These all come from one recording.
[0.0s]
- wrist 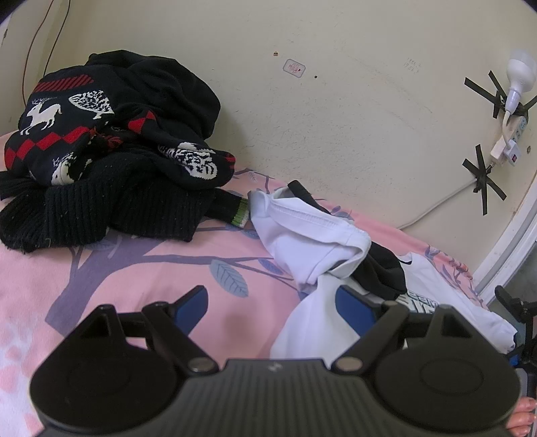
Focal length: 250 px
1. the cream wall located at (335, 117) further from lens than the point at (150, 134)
Yes.
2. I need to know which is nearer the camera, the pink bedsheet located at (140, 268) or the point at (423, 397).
point at (423, 397)
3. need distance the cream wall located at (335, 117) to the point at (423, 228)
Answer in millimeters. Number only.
322
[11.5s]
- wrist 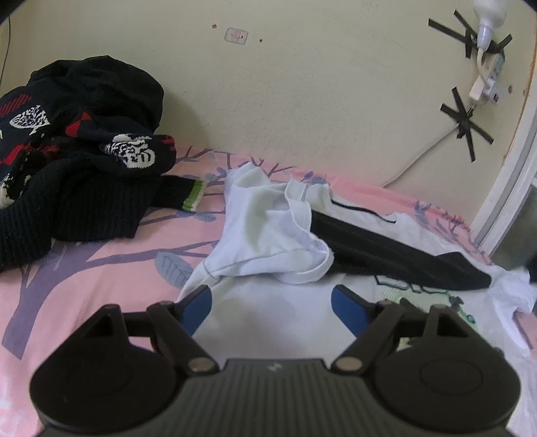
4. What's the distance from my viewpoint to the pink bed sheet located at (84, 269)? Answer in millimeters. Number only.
144
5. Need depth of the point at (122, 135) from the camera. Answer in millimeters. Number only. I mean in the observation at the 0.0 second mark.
205
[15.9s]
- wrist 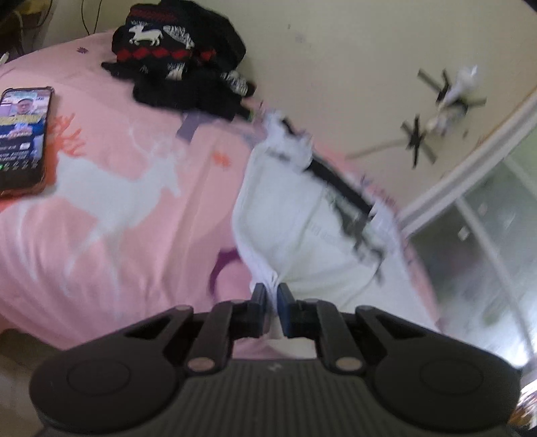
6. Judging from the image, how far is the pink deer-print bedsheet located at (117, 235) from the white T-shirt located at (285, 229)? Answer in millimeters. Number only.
202
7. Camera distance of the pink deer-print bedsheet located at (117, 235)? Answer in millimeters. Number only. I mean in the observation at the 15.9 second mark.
168
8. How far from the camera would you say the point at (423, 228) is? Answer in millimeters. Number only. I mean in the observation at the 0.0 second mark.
504
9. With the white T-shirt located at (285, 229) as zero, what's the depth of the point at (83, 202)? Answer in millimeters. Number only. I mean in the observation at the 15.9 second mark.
-158
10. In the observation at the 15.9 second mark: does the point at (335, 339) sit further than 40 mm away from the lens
Yes.
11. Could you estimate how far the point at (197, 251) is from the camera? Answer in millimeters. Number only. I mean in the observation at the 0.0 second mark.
215
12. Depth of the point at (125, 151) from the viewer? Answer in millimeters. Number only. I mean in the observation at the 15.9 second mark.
216
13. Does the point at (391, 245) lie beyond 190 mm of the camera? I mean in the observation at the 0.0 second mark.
Yes.
